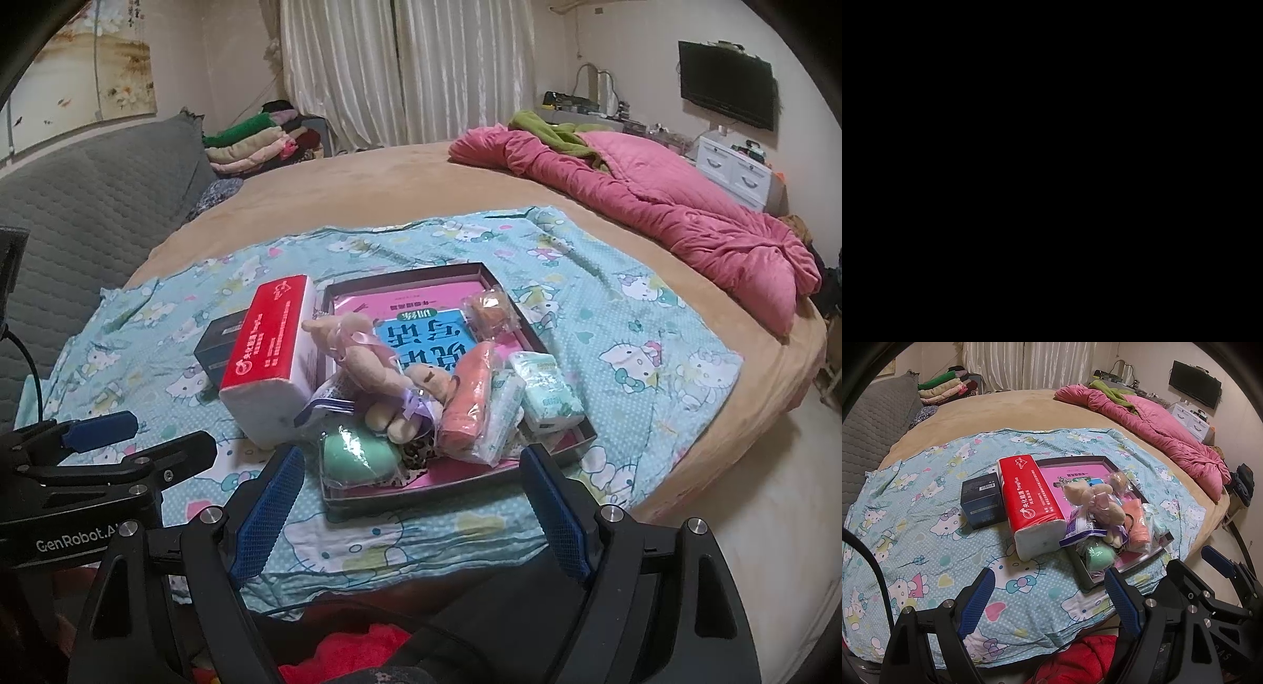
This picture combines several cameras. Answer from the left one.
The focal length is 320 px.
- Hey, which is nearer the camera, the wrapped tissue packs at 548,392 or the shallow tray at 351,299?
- the wrapped tissue packs
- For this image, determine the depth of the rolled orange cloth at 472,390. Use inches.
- 9.8in
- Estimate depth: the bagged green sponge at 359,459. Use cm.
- 22.7cm
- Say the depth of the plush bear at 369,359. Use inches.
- 8.6in
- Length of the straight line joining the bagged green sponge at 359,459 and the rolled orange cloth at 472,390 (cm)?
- 10.0cm
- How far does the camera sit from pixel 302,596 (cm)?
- 21.0cm
